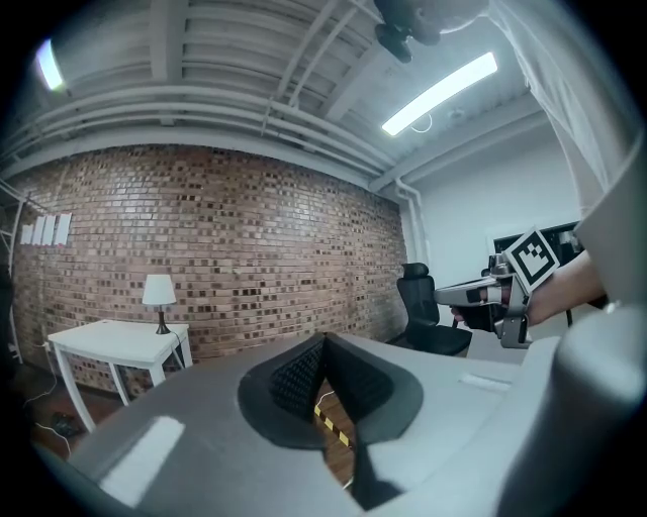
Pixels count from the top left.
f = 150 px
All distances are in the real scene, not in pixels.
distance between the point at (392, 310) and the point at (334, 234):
1.45 m
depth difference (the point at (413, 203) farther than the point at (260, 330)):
1.04 m
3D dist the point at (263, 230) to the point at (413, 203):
2.32 m
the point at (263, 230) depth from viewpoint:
1.31 m
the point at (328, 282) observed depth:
1.58 m
